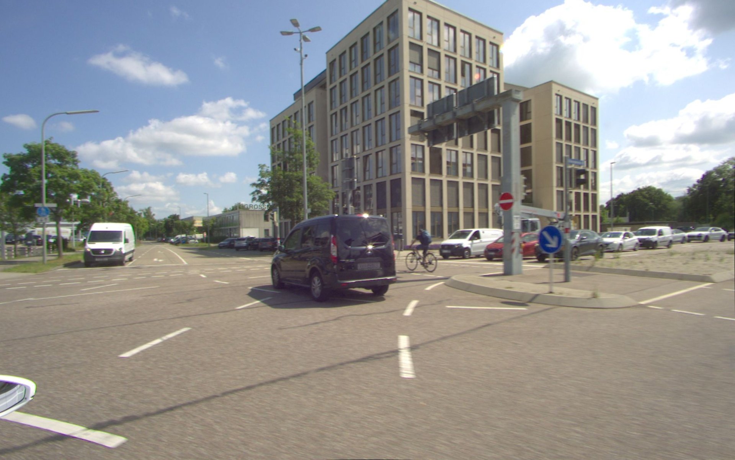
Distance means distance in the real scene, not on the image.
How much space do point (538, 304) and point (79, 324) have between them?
8.77 m

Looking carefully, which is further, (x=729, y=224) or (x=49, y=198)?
(x=729, y=224)

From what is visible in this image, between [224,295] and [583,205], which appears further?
[583,205]

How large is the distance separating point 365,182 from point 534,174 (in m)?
29.2

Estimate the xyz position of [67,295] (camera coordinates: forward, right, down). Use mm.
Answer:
(10300, -8220, 1538)

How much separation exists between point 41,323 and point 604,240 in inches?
1216

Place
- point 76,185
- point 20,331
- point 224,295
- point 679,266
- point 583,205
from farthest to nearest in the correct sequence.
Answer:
1. point 583,205
2. point 76,185
3. point 679,266
4. point 224,295
5. point 20,331

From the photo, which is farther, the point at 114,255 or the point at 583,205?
the point at 583,205

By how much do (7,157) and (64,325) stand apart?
26322mm

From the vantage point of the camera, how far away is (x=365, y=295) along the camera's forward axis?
370 inches

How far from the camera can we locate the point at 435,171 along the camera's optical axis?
1685 inches

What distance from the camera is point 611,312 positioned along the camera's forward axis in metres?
7.29

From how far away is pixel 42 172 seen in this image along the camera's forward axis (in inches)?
954

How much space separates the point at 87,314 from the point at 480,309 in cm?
794

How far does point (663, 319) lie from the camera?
6726 mm

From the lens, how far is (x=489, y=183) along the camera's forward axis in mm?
47831

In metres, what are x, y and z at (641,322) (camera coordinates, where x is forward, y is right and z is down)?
(6.52, 4.75, 1.42)

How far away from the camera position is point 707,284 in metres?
10.7

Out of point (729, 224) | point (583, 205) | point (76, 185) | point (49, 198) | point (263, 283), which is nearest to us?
point (263, 283)

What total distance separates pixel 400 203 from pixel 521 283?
99.6 ft

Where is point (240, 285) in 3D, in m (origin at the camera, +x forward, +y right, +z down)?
(11.81, -4.00, 1.45)

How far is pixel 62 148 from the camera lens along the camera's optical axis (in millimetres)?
25741

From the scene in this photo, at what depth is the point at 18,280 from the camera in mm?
14976
